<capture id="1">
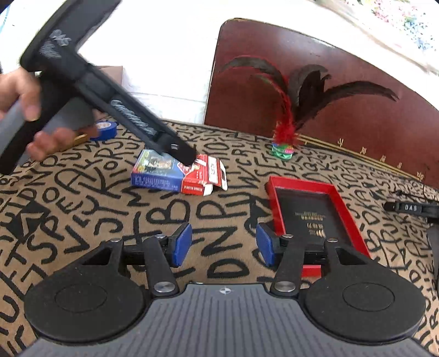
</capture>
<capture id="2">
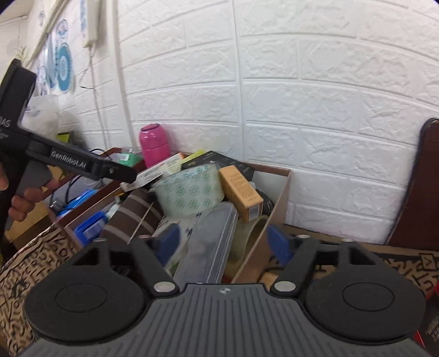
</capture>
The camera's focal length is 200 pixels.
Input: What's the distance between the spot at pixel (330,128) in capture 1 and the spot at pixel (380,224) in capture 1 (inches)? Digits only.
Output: 10.1
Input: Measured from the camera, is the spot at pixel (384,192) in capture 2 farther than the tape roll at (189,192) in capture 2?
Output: yes
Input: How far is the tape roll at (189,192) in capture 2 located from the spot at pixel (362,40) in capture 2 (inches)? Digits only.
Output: 12.9
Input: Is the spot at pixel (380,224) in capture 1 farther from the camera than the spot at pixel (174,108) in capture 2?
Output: no
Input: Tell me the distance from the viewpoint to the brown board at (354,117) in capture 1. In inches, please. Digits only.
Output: 15.6
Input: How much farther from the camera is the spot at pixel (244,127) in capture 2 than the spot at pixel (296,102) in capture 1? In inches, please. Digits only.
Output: 2.9
